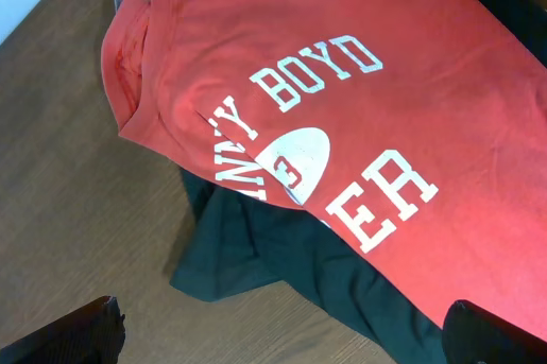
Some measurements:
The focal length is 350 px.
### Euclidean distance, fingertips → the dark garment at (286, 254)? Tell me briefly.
Something like 209 mm.

